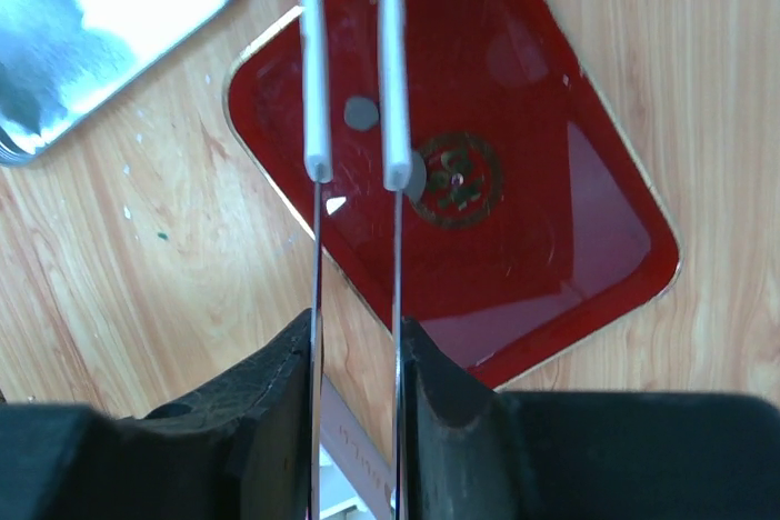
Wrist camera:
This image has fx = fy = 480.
[request] Of left or right, which half of the picture contains the part of the red tray seen at (540,250)? Format: JSON
[reply] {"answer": "right"}
[request] Pushed sideways the short way to the frame's border, which border does the red tray seen at (540,250) hit, left or right? Format: JSON
[reply] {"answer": "right"}
